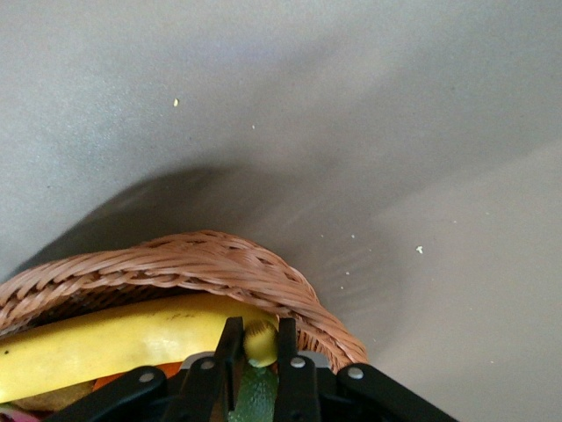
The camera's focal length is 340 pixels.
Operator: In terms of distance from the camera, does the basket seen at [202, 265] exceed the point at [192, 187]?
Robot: no
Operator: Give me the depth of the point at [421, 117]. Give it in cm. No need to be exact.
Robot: About 18 cm.
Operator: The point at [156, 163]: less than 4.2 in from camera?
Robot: no
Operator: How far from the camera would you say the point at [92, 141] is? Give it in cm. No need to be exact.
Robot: Somewhere near 18 cm.
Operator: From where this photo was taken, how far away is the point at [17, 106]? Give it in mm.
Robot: Maybe 174 mm.
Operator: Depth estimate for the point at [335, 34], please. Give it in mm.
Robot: 160 mm from the camera.
